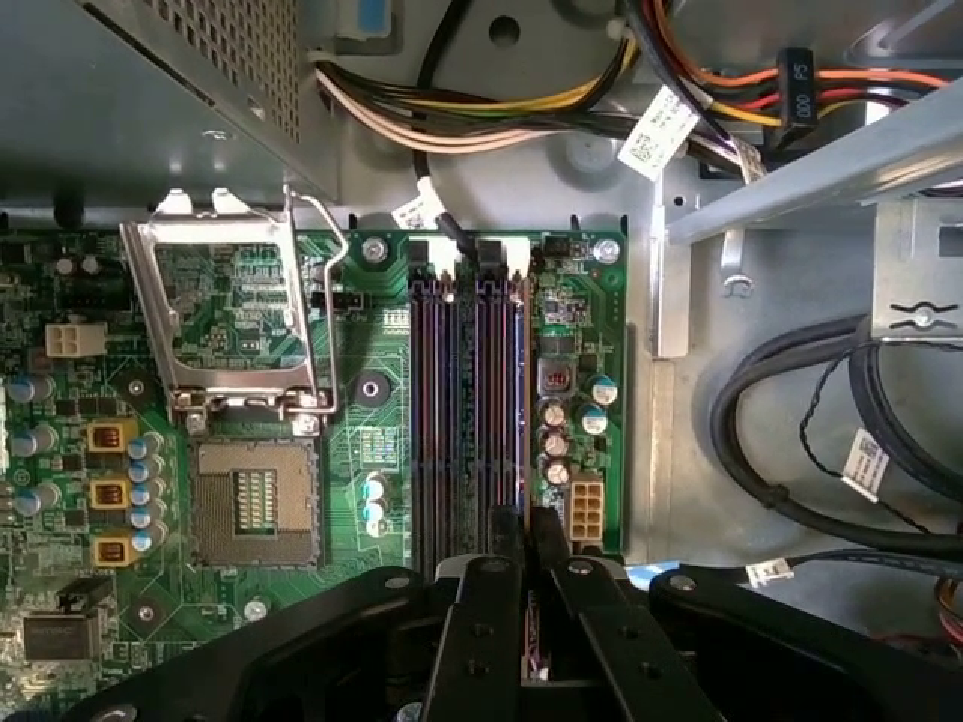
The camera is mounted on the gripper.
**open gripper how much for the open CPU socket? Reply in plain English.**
3.9 cm

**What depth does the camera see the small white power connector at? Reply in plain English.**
Roughly 18.0 cm from the viewpoint.

